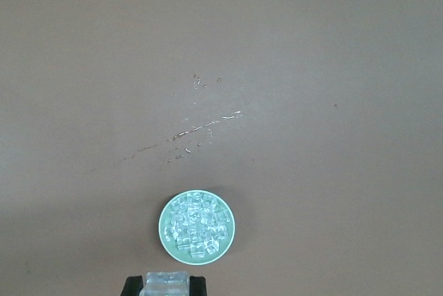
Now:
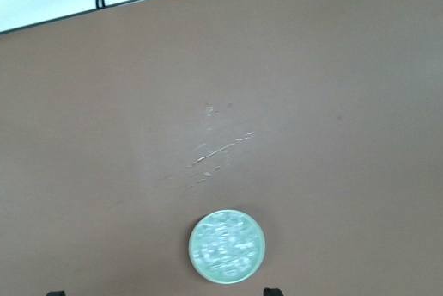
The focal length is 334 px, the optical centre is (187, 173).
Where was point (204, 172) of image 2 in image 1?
[184, 148]
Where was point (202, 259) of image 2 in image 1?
[170, 237]
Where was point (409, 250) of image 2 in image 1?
[389, 253]
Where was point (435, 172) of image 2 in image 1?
[431, 175]
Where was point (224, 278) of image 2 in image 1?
[191, 259]
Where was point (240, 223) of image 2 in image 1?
[214, 205]
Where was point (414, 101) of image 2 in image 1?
[421, 96]
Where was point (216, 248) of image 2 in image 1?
[186, 227]
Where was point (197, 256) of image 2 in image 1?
[165, 234]
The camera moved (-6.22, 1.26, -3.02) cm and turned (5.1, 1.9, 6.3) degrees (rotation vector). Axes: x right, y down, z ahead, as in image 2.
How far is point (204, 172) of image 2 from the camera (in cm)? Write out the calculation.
Match in image 1: (184, 148)
Lens distortion: small
With the camera's turn undone = (184, 148) rotated by (-5.1, -1.9, -6.3) degrees = (172, 179)
Shift in x = 172 − 204 = -32 px
Pixels from centre = 172 − 187 = -15 px
Depth = (focal length × move right − pixels from centre × move ahead) / shift = (334 × (-6.22) − (-15) × (-3.02)) / (-32) = (-2077.48 − 45.3) / (-32) = -2122.78 / (-32) = 66.3 cm
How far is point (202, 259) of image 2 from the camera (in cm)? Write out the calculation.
Match in image 1: (170, 237)
Lens distortion: small
With the camera's turn undone = (170, 237) rotated by (-5.1, -1.9, -6.3) degrees = (167, 271)
Shift in x = 167 − 202 = -35 px
Pixels from centre = 167 − 187 = -20 px
Depth = (focal length × move right − pixels from centre × move ahead) / shift = (334 × (-6.22) − (-20) × (-3.02)) / (-35) = (-2077.48 − 60.4) / (-35) = -2137.88 / (-35) = 61.1 cm
